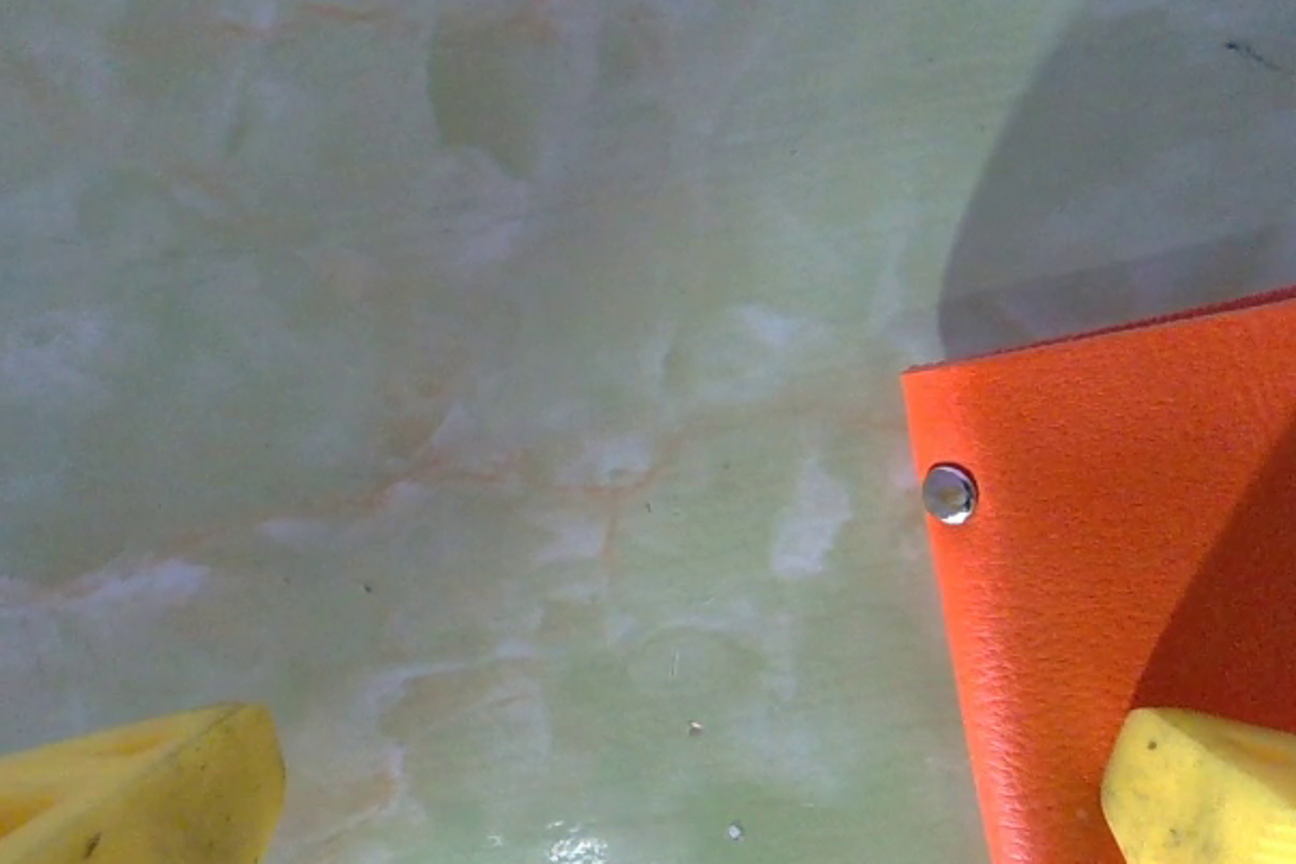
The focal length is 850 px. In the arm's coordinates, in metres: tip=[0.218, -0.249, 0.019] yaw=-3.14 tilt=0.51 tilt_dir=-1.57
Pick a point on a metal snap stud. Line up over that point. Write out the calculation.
Metal snap stud: at (947, 489)
Where the gripper would land: (696, 677)
Offset right in the image ≈ 0.027 m
Offset up in the image ≈ 0.024 m
Image right, in the arm's axes = (cos(yaw), sin(yaw)) = (cos(-3.14), sin(-3.14)) = (-1.000, -0.002)
Image up, in the arm's axes = (-sin(yaw), cos(yaw)) = (0.002, -1.000)
Move = offset right · image right + offset up · image up = 0.027 · (-1.000, -0.002) + 0.024 · (0.002, -1.000) = (-0.027, -0.024) m
New position = tip + move = (0.218, -0.249) + (-0.027, -0.024) = (0.191, -0.273) m
Distance to move = √((-0.027)² + (-0.024)²) = 0.036 m
Lined up to begin with (within 0.02 m)? 0.036 ≥ 0.02, so no
